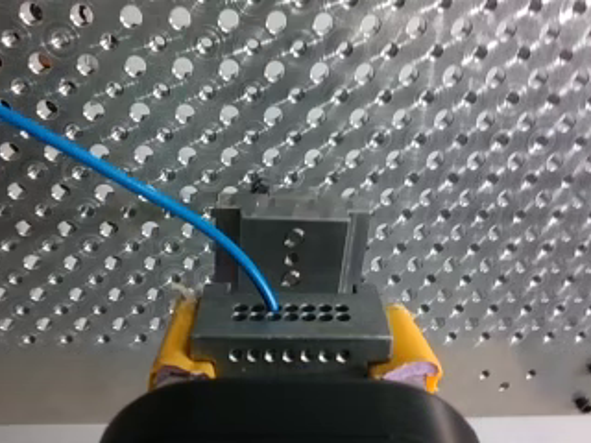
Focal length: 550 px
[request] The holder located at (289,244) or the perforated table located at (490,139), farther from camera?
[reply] The perforated table, it's more distant.
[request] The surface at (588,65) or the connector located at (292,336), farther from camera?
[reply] The surface at (588,65), it's more distant.
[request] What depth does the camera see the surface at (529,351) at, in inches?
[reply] Somewhere near 13.3 inches.
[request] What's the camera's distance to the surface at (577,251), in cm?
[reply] The camera is 30.7 centimetres from the surface at (577,251).
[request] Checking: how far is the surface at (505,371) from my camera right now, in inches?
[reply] I'd estimate 13.5 inches.
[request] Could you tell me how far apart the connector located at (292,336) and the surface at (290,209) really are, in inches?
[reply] That's roughly 1.5 inches.
